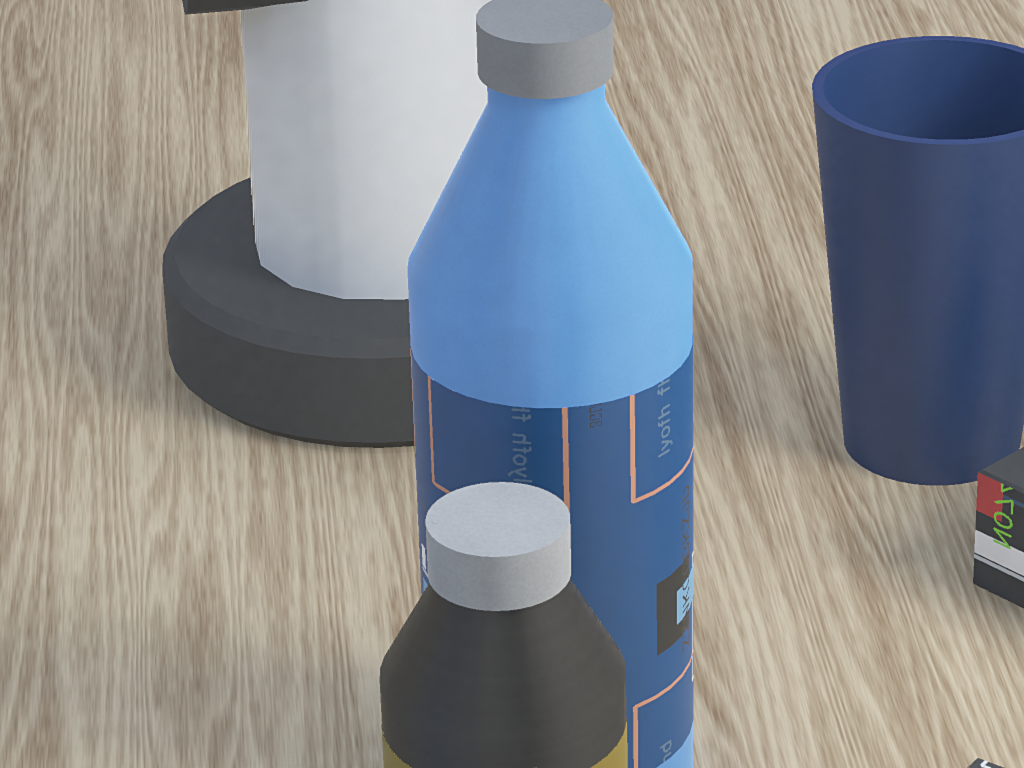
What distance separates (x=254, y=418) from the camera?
1018mm

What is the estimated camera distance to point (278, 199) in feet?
3.337

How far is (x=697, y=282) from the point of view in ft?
3.604

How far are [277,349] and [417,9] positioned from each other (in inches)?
4.09

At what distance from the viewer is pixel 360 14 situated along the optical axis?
976mm

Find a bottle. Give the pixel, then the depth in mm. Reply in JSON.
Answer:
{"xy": [567, 344], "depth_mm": 782}

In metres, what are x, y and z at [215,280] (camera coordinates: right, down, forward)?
(-0.086, -0.030, 1.031)

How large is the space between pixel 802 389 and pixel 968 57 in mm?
113

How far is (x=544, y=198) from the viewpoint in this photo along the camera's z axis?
77.8 centimetres

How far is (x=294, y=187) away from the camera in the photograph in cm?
101.0

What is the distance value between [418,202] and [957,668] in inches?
8.27

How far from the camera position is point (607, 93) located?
4.014 ft

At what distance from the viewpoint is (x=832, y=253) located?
0.971 meters

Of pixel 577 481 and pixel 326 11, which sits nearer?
pixel 577 481

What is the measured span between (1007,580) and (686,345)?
165 millimetres

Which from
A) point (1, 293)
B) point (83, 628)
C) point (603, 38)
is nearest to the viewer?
point (603, 38)

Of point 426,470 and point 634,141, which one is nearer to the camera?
point 426,470

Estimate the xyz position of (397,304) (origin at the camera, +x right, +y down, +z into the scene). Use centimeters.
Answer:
(-3.3, -2.3, 101.5)
